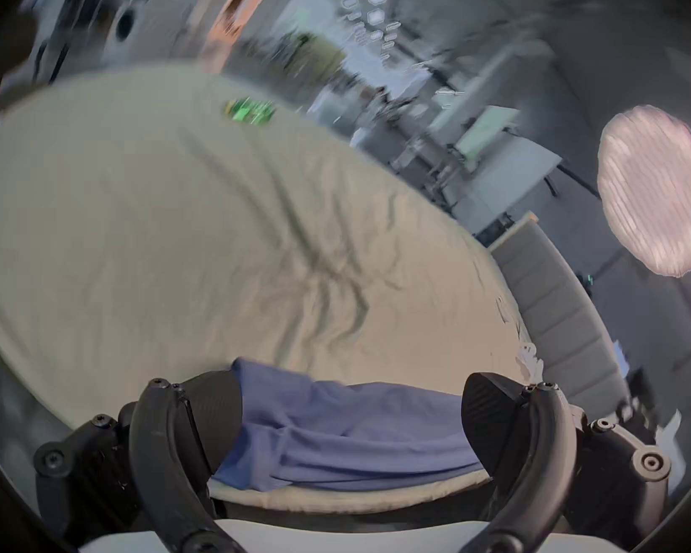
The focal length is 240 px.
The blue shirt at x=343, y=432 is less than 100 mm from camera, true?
No
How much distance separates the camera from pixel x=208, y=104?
~476 mm
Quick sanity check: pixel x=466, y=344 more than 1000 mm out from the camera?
No
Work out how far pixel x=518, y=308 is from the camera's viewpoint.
~994 mm
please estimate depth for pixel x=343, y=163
~715 mm
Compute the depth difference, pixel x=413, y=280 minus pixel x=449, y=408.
~180 mm
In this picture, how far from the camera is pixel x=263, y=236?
~338 mm
